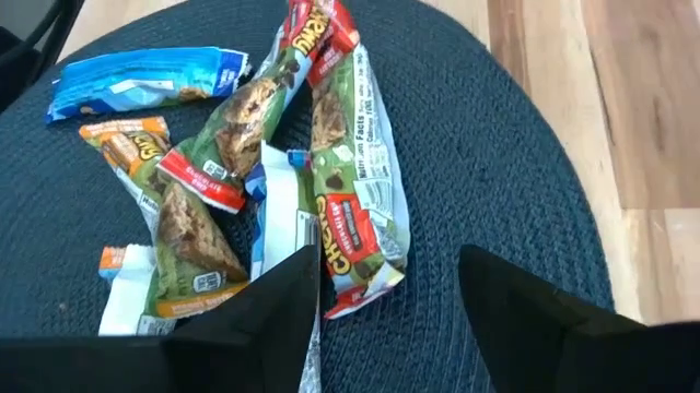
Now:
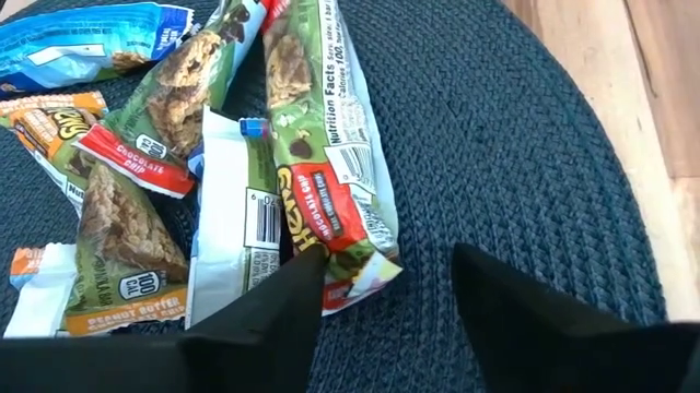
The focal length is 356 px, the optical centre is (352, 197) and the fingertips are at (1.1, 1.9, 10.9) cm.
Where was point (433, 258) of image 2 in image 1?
[441, 272]
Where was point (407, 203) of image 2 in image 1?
[421, 227]
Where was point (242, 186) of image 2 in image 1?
[294, 207]
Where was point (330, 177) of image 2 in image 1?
[355, 204]
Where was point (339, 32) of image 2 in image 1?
[369, 88]
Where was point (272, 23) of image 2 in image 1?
[319, 81]
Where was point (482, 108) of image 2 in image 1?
[485, 154]
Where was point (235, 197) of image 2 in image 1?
[289, 216]
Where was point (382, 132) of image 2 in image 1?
[402, 168]
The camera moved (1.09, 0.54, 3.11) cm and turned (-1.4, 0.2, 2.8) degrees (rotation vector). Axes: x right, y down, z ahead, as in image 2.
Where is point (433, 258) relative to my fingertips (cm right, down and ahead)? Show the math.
In image 1: (441, 272)
Lens distortion: small
Corrected for the turn = (441, 272) rotated by (1.4, -0.2, -2.8) degrees = (443, 259)
Shift in x = 443 - 433 = 10 px
Pixels from centre = 443 - 352 = 91 px
Depth = (focal length × move right - pixels from centre × move ahead) / shift = (356 × 1.09 - 91 × 3.11) / 10 = (388.04 - 283.01) / 10 = 105.03 / 10 = 10.5 cm
Right of the camera = (x - centre x) × depth / focal length = (433 - 352) × 10.5 / 356 = 2.4 cm
Down from the camera = (y - centre y) × depth / focal length = (258 - 197) × 10.5 / 356 = 1.8 cm
Offset = (right, down, depth) - fingertips = (2.4, 1.8, 10.5) - (1.1, 1.9, 10.9) = (1.3, -0.1, -0.4) cm
Would the fingertips close on that exact spot? yes
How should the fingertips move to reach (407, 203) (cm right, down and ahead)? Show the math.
In image 1: (421, 227)
Lens distortion: small
Corrected for the turn = (421, 227) rotated by (1.4, -0.2, -2.8) degrees = (421, 215)
Shift in x = 421 - 407 = 14 px
Pixels from centre = 421 - 352 = 69 px
Depth = (focal length × move right - pixels from centre × move ahead) / shift = (356 × 1.09 - 69 × 3.11) / 14 = (388.04 - 214.59) / 14 = 173.45 / 14 = 12.4 cm
Right of the camera = (x - centre x) × depth / focal length = (407 - 352) × 12.4 / 356 = 1.9 cm
Down from the camera = (y - centre y) × depth / focal length = (203 - 197) × 12.4 / 356 = 0.2 cm
Offset = (right, down, depth) - fingertips = (1.9, 0.2, 12.4) - (1.1, 1.9, 10.9) = (0.8, -1.7, 1.5) cm
Would the fingertips close on that exact spot? no
